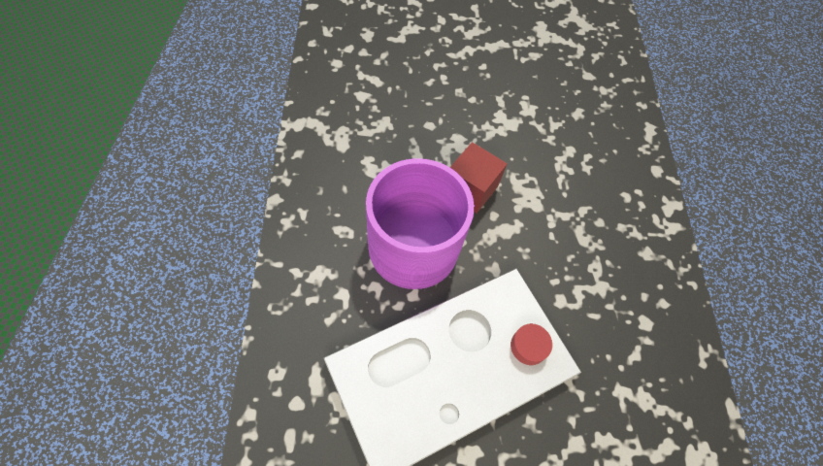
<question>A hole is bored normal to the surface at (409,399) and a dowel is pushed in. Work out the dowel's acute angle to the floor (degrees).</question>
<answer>90°</answer>
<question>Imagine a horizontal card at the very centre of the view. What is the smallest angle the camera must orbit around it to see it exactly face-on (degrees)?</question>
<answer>27°</answer>
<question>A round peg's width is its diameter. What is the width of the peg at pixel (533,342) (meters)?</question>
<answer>0.02 m</answer>
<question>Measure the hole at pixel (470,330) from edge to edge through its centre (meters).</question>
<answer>0.02 m</answer>
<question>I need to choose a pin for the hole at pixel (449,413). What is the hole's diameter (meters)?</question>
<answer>0.01 m</answer>
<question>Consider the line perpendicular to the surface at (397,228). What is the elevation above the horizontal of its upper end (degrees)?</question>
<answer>90°</answer>
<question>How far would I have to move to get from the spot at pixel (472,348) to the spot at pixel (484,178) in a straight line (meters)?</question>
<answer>0.09 m</answer>
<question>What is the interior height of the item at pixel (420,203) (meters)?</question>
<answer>0.04 m</answer>
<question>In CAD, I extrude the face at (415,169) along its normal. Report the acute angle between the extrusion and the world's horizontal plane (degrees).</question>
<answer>0°</answer>
